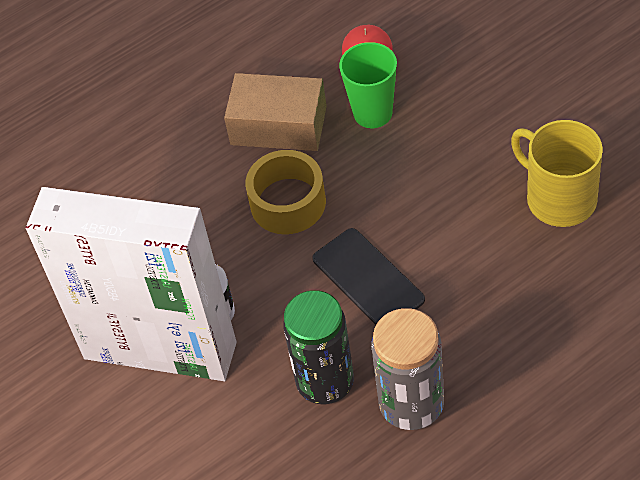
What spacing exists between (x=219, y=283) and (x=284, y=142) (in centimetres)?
31.8

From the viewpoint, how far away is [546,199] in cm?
181.8

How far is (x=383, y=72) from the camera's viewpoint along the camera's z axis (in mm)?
1947

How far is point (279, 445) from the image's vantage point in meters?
1.722

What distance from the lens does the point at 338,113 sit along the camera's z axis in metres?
1.985

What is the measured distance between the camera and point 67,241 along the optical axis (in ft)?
5.200

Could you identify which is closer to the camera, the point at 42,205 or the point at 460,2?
the point at 42,205

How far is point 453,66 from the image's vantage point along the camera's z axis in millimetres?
2012

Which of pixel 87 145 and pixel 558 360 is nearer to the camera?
pixel 558 360

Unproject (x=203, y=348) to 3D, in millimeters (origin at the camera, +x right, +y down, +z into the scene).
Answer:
(-132, 123, 1717)

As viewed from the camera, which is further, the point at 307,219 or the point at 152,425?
the point at 307,219

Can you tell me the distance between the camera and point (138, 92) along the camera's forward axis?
2037 mm

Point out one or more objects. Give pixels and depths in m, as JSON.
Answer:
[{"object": "mug", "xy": [563, 158], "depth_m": 1.875}, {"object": "box", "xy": [276, 111], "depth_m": 1.922}]

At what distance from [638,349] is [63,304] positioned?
660 millimetres

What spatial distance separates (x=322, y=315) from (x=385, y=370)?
0.092 m

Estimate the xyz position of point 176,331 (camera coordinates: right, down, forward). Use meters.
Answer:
(-0.161, 0.103, 1.698)

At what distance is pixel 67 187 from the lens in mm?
1958

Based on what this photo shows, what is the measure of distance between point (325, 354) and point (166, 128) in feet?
1.606
